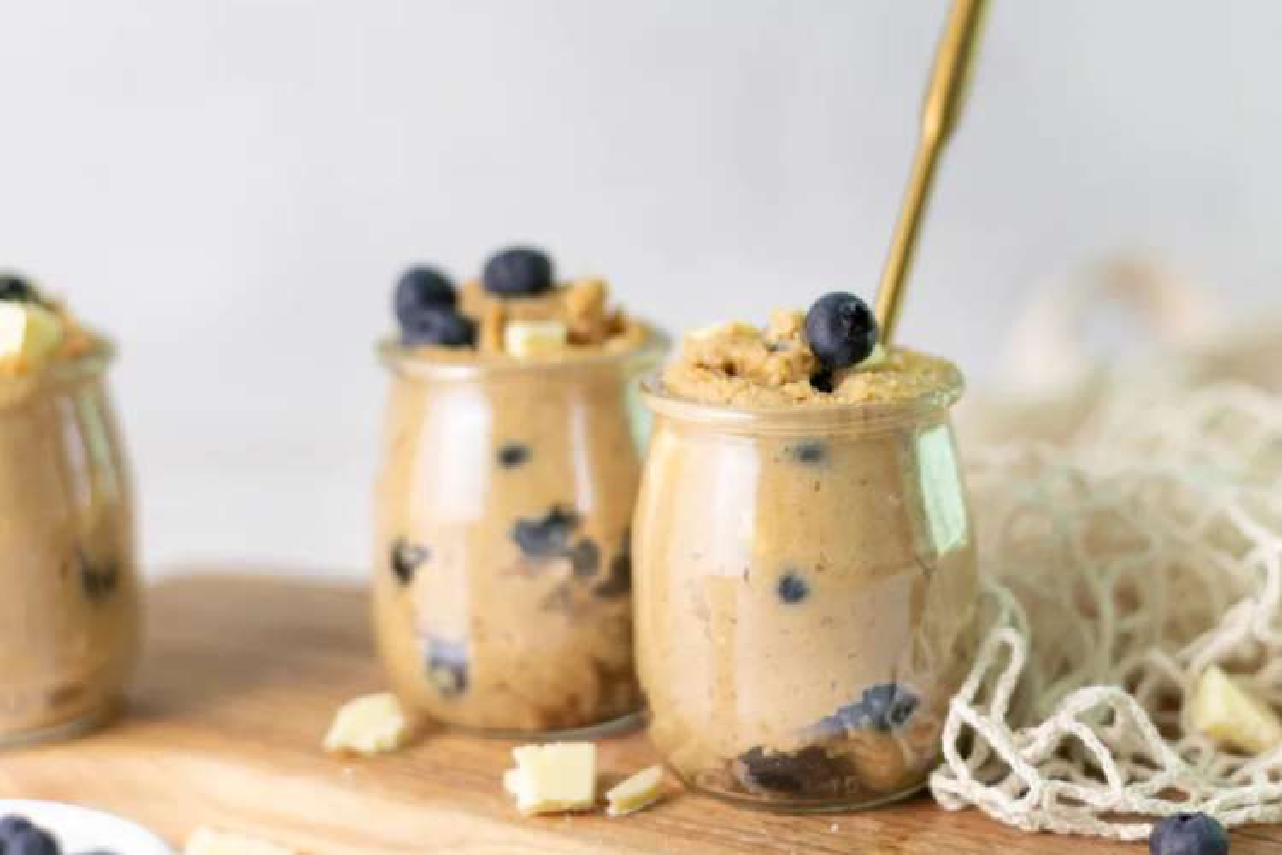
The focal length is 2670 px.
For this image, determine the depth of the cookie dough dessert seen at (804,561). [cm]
About 52.1 centimeters
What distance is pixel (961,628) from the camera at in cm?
About 54.1 centimeters
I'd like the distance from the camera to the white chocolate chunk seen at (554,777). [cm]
About 54.5 centimeters
